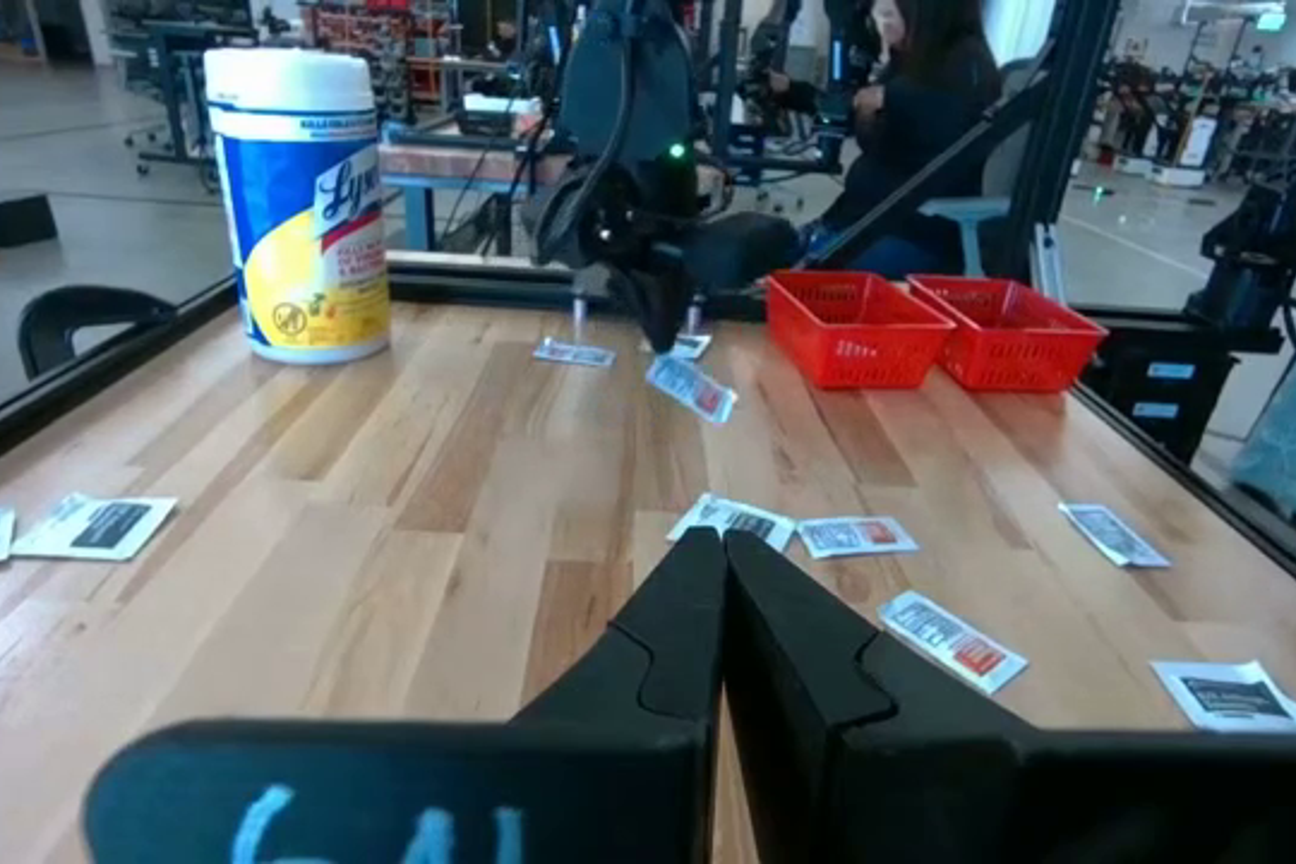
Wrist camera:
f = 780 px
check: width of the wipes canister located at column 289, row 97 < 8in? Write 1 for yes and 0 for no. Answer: 1
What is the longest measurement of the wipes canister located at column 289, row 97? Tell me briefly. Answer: A ruler laid along the wipes canister located at column 289, row 97 would read about 21.2cm.
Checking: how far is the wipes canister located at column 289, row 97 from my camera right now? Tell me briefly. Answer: In camera coordinates, the wipes canister located at column 289, row 97 has a depth of 50.1cm.
